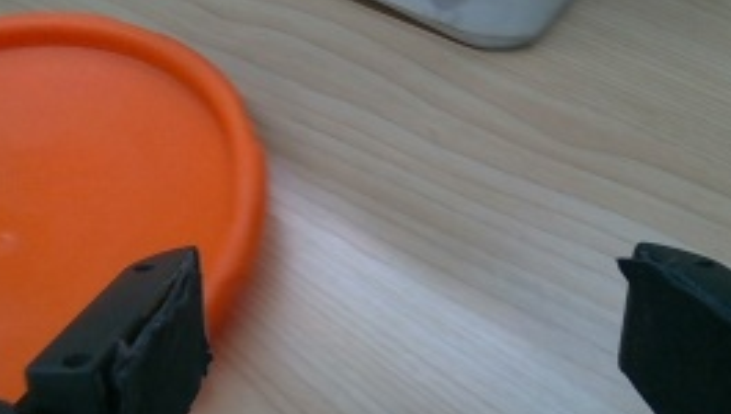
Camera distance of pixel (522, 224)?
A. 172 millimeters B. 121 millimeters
A.
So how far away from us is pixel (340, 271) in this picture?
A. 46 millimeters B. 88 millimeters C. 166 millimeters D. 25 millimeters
C.
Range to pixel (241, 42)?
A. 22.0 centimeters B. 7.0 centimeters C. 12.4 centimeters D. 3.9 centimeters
A.
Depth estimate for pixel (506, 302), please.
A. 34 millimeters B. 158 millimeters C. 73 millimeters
B.
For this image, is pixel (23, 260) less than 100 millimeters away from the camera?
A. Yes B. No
B.
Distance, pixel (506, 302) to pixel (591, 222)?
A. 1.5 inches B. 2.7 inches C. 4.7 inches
A.
